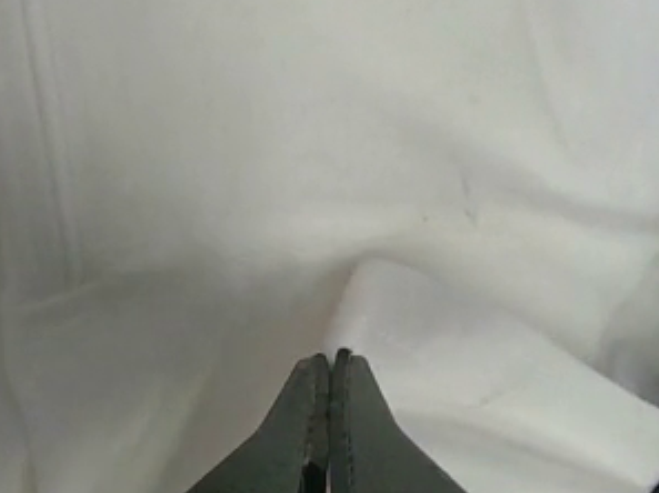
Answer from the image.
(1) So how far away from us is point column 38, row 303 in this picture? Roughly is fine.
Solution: 14 centimeters
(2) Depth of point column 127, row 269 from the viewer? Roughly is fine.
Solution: 15 centimeters
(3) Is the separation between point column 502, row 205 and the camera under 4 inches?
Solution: No
